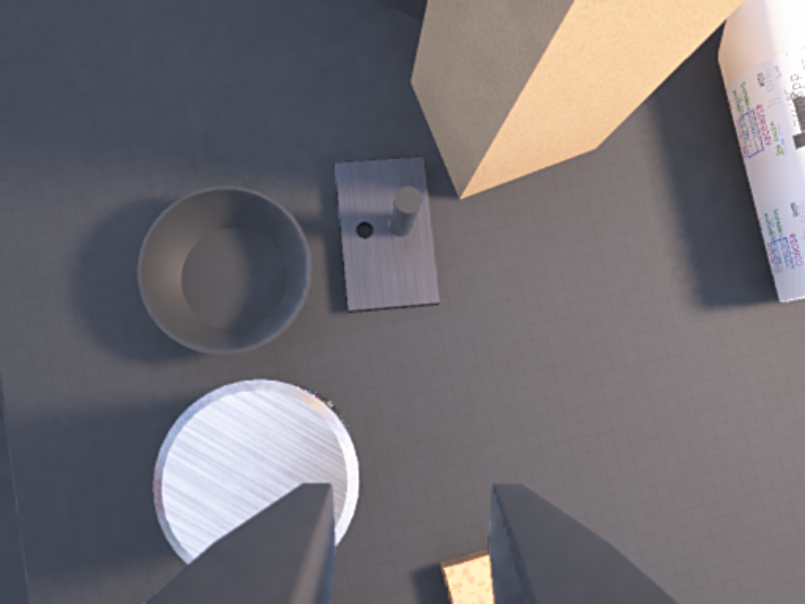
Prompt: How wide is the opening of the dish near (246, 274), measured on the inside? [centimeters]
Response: 8.0 cm.

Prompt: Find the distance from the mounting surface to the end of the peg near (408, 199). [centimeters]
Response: 4.9 cm.

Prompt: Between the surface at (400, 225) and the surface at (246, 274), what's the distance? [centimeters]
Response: 8.7 cm.

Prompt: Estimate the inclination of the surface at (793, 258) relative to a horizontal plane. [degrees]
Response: 76 deg.

